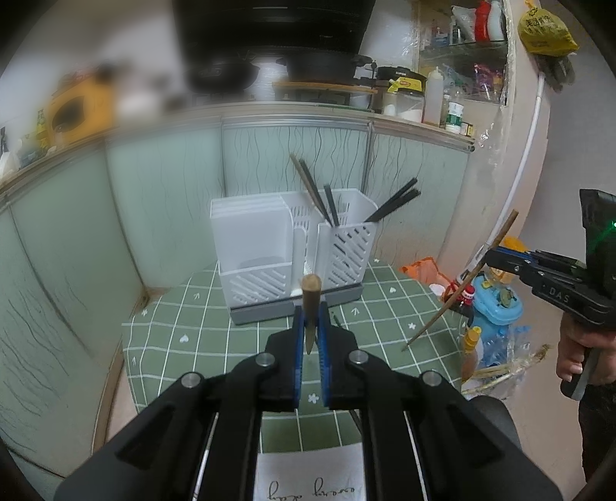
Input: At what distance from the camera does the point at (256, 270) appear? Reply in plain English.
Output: Maybe 32.4 cm.
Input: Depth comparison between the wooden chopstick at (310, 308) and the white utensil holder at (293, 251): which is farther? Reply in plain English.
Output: the white utensil holder
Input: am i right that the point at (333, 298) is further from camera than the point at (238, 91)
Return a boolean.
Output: False
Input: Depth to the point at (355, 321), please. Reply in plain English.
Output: The camera is 39.3 cm from the point at (355, 321).
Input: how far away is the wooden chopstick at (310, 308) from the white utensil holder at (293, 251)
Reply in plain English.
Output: About 23.0 cm apart.
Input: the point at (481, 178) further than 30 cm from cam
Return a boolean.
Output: True
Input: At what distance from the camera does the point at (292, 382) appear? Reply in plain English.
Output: Roughly 7.1 cm.
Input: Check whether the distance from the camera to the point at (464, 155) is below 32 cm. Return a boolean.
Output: False
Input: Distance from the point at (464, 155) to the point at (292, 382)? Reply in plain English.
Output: approx 97.7 cm
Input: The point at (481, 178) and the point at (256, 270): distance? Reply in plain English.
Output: The distance is about 85.7 cm.
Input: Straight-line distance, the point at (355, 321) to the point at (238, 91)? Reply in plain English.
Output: It's about 94.8 cm.
